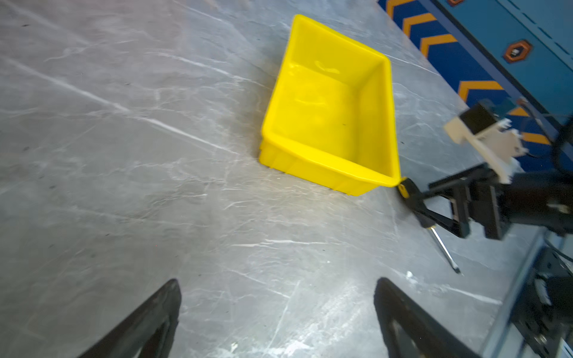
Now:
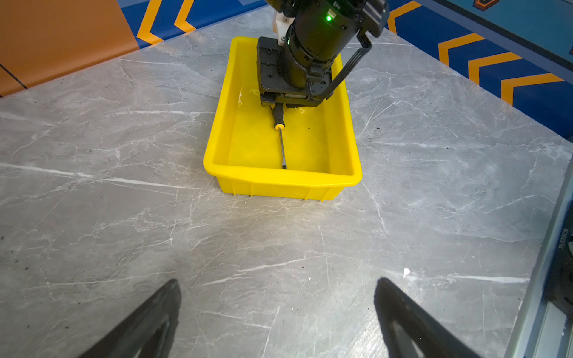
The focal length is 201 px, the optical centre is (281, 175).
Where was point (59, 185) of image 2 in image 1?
[92, 110]
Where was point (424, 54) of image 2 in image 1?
[449, 87]
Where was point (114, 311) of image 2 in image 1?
[143, 250]
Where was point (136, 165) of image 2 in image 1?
[175, 112]
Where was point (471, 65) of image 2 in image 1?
hidden
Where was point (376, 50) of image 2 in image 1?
[409, 70]
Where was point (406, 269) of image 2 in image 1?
[409, 272]
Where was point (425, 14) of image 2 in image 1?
[457, 50]
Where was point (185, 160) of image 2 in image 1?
[225, 122]
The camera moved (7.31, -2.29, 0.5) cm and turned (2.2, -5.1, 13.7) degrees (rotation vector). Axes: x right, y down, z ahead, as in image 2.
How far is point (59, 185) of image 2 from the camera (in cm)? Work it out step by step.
Match in image 1: (92, 110)
Lens distortion: small
With the camera's turn undone = (92, 110) rotated by (-2.2, 5.1, -13.7) degrees = (116, 163)
Parallax in x = 116 - 59 = 57 px
Pixels from centre = 116 - 281 = -165 px
Depth = (focal length × move right - pixels from centre × move ahead) / parallax = (201 × 7.31 - (-165) × 0.5) / 57 = (1469.31 - (-82.5)) / 57 = 1551.81 / 57 = 27.2 cm
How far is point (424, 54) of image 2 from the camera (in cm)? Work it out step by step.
Match in image 1: (449, 87)
Lens distortion: small, but non-square pixels can throw off triangulation
Estimated depth ≈ 50.0 cm
